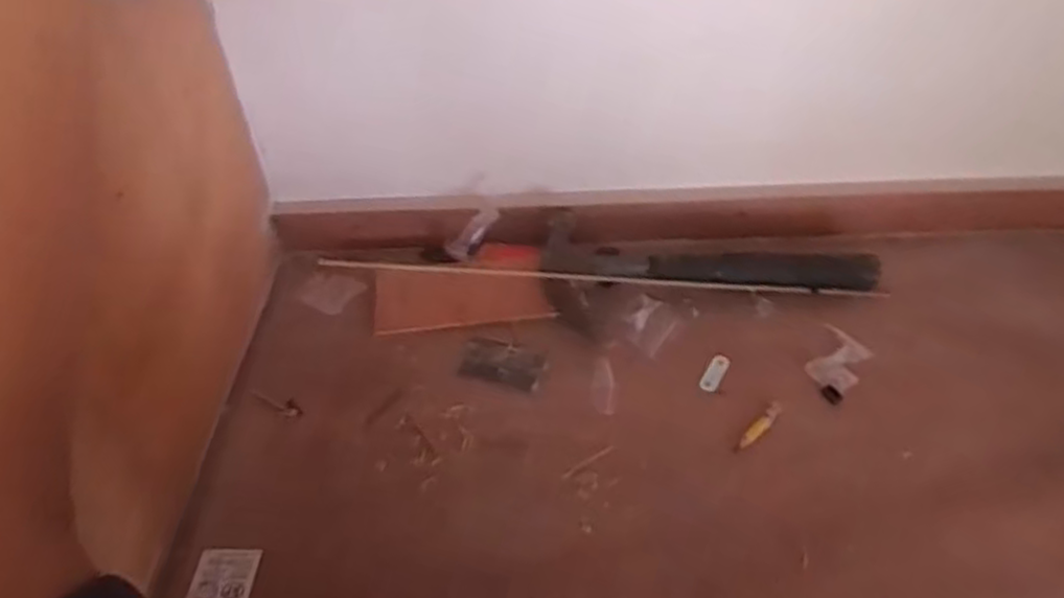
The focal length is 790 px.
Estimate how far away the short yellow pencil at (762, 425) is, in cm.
57.1
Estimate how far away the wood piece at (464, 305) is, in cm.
67.5
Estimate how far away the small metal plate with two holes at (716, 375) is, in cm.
61.1
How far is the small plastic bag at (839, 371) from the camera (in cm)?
60.7
